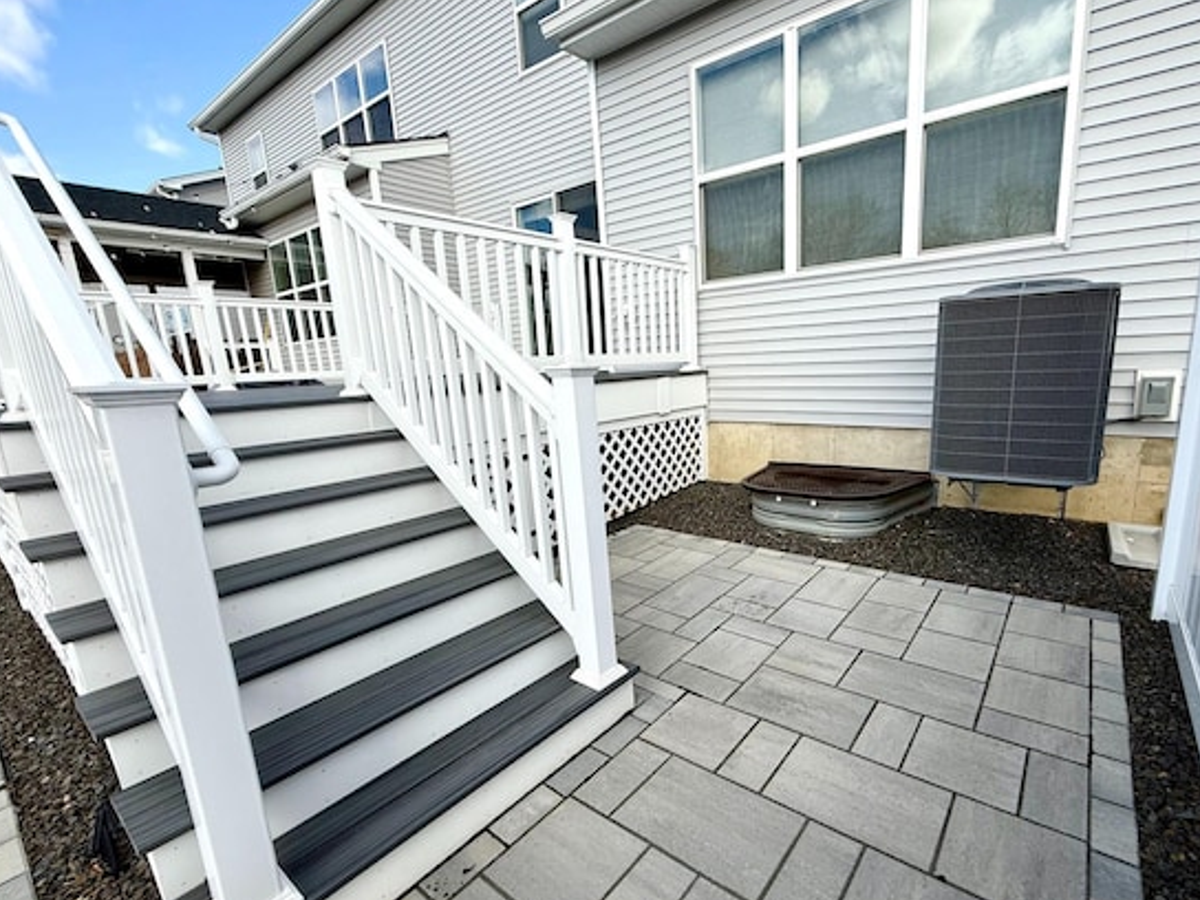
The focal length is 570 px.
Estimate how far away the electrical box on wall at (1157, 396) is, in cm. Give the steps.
Endpoints: (1157, 371), (1157, 421)
True size ≈ 28.1 cm
Size in the image = 421 − 371 = 50 px
Depth = focal length × true size / size in the image = 570 × 28.1 / 50 = 320.3 cm
